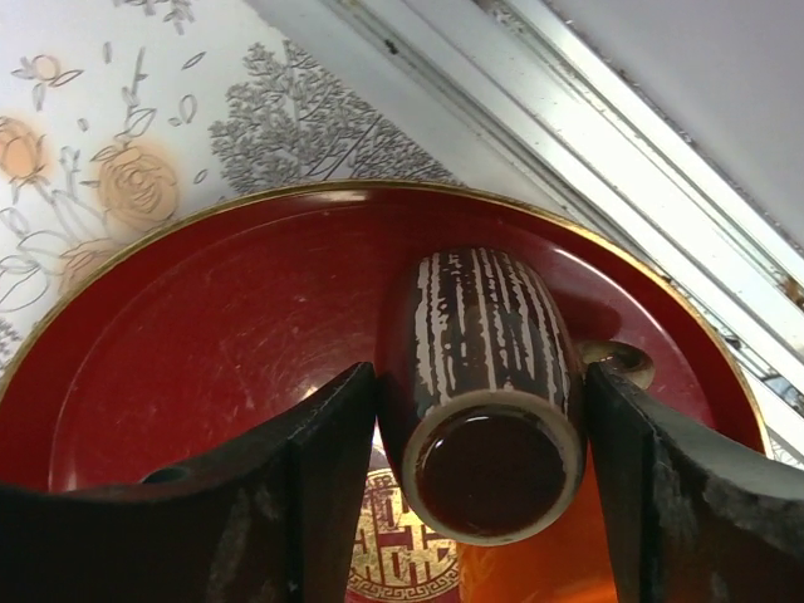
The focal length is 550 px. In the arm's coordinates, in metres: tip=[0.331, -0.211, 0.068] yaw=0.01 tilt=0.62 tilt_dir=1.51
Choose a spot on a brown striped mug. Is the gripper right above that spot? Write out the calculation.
Brown striped mug: at (490, 322)
Where the gripper would land: (480, 374)
Error right in the image: about 0.001 m
Error up in the image: about 0.019 m
Image right, in the arm's axes = (cos(yaw), sin(yaw)) = (cos(0.01), sin(0.01)) = (1.000, 0.010)
Image up, in the arm's axes = (-sin(yaw), cos(yaw)) = (-0.010, 1.000)
Move = error right * image right + error up * image up = 0.001 * (1.000, 0.010) + 0.019 * (-0.010, 1.000) = (0.001, 0.019) m
Target = tip + move = (0.331, -0.211) + (0.001, 0.019) = (0.332, -0.192) m
Distance to move = sqrt(0.001^2 + 0.019^2) = 0.019 m
Lined up (within 0.02 m)? 0.019 < 0.02, so yes
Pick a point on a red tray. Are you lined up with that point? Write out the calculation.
Red tray: at (197, 363)
Where the gripper would land: (480, 374)
Error right in the image: about -0.104 m
Error up in the image: about -0.015 m, after correcting for the viewing angle (in raw pixels, the point is above the landing spot)
Image right, in the arm's axes = (cos(yaw), sin(yaw)) = (cos(0.01), sin(0.01)) = (1.000, 0.010)
Image up, in the arm's axes = (-sin(yaw), cos(yaw)) = (-0.010, 1.000)
Move = error right * image right + error up * image up = -0.104 * (1.000, 0.010) + (-0.015) * (-0.010, 1.000) = (-0.104, -0.016) m
Target = tip + move = (0.331, -0.211) + (-0.104, -0.016) = (0.227, -0.227) m
Distance to move = sqrt((-0.104)^2 + (-0.016)^2) = 0.105 m
Lined up (within 0.02 m)? 0.105 >= 0.02, so no
